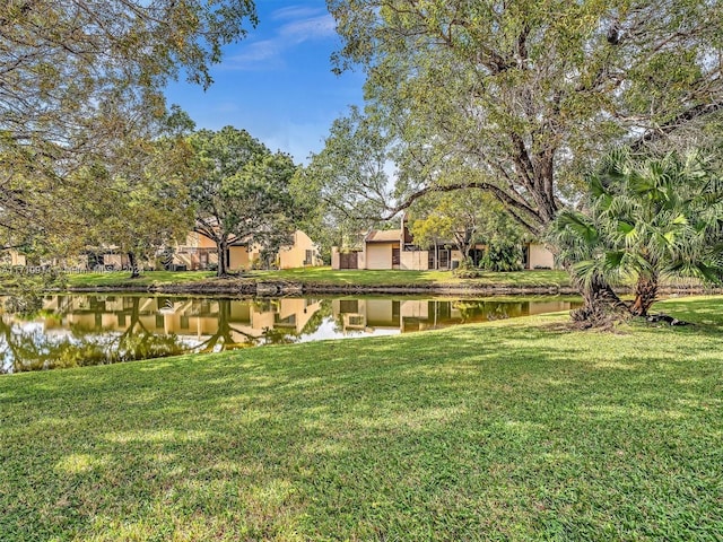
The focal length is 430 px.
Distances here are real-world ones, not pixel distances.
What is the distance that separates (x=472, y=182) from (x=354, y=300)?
11.7 metres

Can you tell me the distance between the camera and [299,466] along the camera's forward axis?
2.82 meters

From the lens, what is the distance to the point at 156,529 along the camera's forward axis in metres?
2.22

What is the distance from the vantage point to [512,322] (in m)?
10.2

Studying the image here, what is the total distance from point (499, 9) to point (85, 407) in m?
7.95

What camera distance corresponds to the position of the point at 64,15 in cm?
498

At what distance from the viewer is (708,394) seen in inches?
158

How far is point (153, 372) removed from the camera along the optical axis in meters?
6.34

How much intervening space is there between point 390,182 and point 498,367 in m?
6.70

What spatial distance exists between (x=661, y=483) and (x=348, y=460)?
6.16ft

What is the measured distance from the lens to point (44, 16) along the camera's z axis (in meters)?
4.78

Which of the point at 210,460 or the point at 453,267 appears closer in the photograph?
the point at 210,460

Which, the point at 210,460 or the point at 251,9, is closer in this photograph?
the point at 210,460

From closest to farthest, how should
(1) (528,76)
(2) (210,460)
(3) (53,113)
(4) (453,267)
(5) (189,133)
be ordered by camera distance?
(2) (210,460), (3) (53,113), (1) (528,76), (5) (189,133), (4) (453,267)

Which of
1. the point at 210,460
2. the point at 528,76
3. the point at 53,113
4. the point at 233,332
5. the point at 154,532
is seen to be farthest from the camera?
the point at 233,332

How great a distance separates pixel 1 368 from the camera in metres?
8.36

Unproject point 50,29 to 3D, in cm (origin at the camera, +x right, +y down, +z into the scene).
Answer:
(-347, -269, 477)

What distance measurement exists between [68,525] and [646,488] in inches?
126

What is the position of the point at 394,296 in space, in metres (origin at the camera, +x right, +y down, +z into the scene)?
(1.68, 1.28, 21.50)

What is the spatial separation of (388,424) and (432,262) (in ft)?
100

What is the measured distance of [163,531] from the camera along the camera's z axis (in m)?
2.20

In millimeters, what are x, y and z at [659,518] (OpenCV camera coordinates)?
(1532, 1276, 2201)
